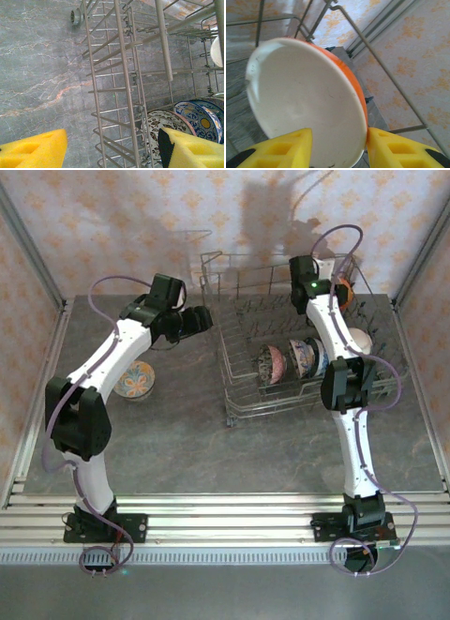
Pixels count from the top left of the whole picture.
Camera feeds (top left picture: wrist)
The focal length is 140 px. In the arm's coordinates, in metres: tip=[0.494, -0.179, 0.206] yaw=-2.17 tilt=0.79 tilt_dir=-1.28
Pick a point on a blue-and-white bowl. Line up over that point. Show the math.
Blue-and-white bowl: at (203, 117)
Spot straight below the gripper: (59, 115)
Gap right in the image ≈ 0.309 m
Gap up in the image ≈ -0.017 m
Image right, in the arm's axes = (cos(yaw), sin(yaw)) = (cos(-2.17), sin(-2.17)) = (-0.564, -0.826)
Image up, in the arm's axes = (-sin(yaw), cos(yaw)) = (0.826, -0.564)
Move = gap right × image right + gap up × image up = 0.309 × (-0.564, -0.826) + (-0.017) × (0.826, -0.564) = (-0.188, -0.246) m
New position = tip + move = (0.494, -0.179) + (-0.188, -0.246) = (0.306, -0.425) m
Length of the move = √((-0.188)² + (-0.246)²) = 0.310 m
Lined up before moving (within 0.02 m)? 0.310 ≥ 0.02, so no
